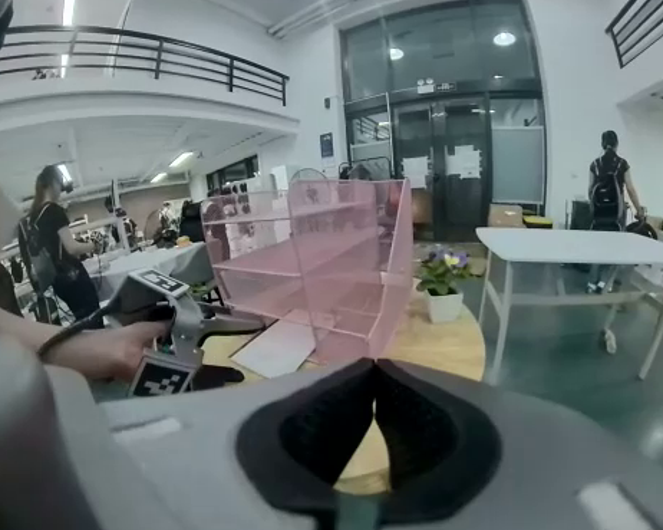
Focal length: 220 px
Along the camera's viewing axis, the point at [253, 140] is 438 centimeters out.
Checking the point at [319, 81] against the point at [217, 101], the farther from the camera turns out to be the point at [319, 81].
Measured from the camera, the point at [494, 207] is 252 centimeters away.
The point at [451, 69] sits 230 centimeters from the camera.
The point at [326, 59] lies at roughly 312 centimeters from the camera.
